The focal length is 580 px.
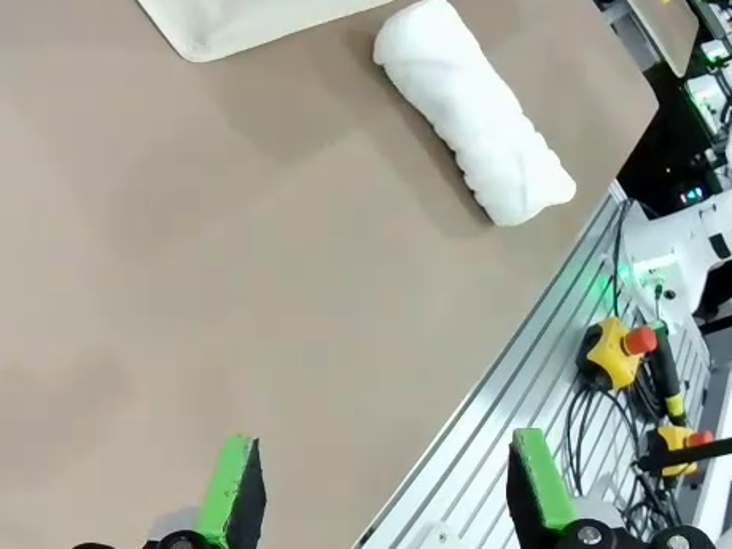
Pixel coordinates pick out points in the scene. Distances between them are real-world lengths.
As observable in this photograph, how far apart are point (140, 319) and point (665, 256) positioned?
88.0cm

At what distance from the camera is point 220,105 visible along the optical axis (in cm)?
38.2

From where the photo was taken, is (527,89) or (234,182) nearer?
(234,182)

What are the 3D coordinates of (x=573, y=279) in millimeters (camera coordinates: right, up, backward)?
(319, -6, -850)

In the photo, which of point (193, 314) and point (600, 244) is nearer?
point (193, 314)

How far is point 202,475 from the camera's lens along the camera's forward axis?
293mm

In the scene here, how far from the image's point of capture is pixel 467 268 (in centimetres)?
47.6

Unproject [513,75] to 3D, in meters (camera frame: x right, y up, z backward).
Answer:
(0.172, 0.235, -0.640)

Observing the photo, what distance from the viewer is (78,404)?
0.266m

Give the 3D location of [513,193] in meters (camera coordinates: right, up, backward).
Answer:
(0.122, 0.068, -0.469)

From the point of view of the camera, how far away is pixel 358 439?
0.360 metres

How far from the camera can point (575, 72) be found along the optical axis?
30.04 inches

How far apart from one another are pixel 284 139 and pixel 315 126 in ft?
0.110

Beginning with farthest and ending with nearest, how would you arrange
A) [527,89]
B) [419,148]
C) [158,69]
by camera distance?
[527,89] > [419,148] > [158,69]

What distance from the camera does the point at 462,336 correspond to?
0.449m

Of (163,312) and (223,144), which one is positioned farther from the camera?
(223,144)

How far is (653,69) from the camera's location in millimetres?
1829

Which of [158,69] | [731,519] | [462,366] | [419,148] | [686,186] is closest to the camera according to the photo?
[158,69]

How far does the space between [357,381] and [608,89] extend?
0.696 m

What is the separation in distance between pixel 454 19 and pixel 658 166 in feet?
6.017

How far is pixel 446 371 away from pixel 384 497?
111 mm

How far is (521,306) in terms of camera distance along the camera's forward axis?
50.4 cm

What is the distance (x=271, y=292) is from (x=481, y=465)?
0.379 meters
